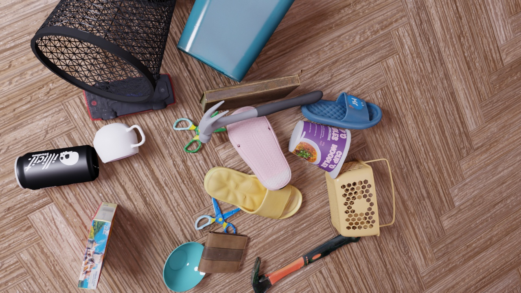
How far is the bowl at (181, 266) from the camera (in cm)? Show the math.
Endpoints: (184, 243), (184, 291)
Physical size ≈ 11.7 cm
Size in pixels = 291 - 243 = 48 px
Focal length ≈ 370 px
Distance = focal length * physical size / size in pixels = 370 * 11.7 / 48 = 90.2 cm
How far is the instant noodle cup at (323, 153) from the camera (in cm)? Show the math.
Endpoints: (292, 132), (346, 157)
Physical size ≈ 14.8 cm
Size in pixels = sqrt((346 - 292)^2 + (157 - 132)^2) = 60 px
Distance = focal length * physical size / size in pixels = 370 * 14.8 / 60 = 91.3 cm
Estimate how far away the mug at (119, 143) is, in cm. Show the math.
Endpoints: (92, 141), (145, 141)
Physical size ≈ 11.4 cm
Size in pixels = 145 - 92 = 53 px
Distance = focal length * physical size / size in pixels = 370 * 11.4 / 53 = 79.6 cm
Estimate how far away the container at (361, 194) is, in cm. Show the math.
Endpoints: (359, 160), (359, 236)
Physical size ≈ 19.9 cm
Size in pixels = 236 - 160 = 76 px
Distance = focal length * physical size / size in pixels = 370 * 19.9 / 76 = 96.9 cm
